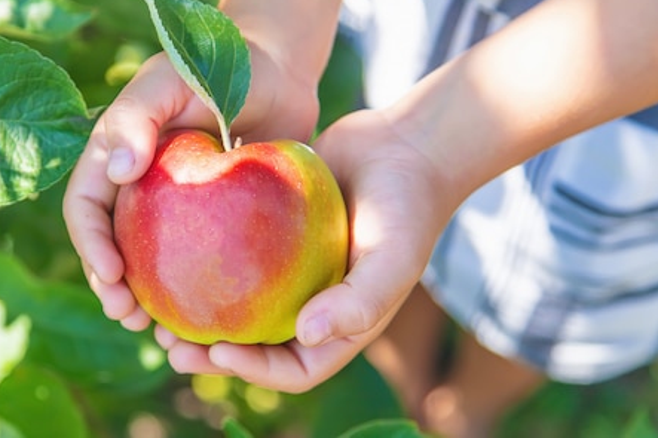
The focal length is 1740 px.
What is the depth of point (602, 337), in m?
0.80
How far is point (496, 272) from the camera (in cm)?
78.3
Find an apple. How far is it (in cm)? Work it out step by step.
Location: (232, 238)
Edge pixels: (116, 244), (345, 229)
Span in pixels = sqrt((345 - 116)^2 + (244 - 229)^2) = 229 px
Actual span: about 7.5 cm
Distance from the camera = focal length * actual span / span in pixels = 1740 * 7.5 / 229 = 57.0 cm
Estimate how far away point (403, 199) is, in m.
0.60
